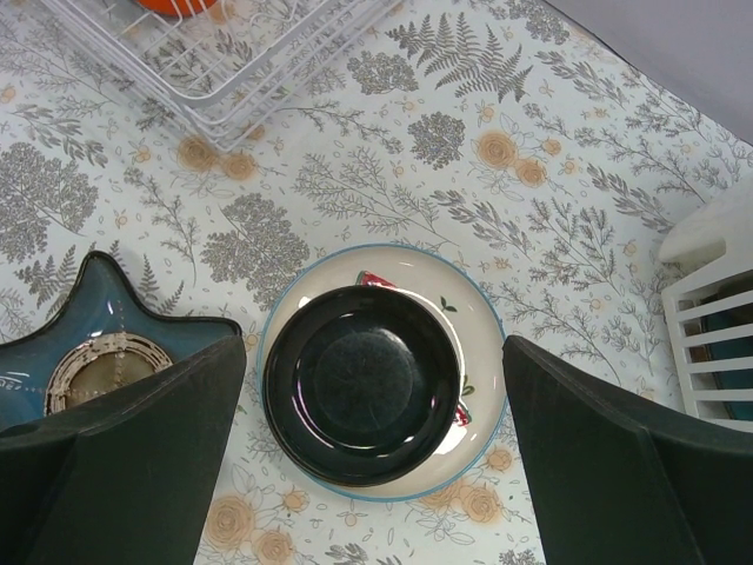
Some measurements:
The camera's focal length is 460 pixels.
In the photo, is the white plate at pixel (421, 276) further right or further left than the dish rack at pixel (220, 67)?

right

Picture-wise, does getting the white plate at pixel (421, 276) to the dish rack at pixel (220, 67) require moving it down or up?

up

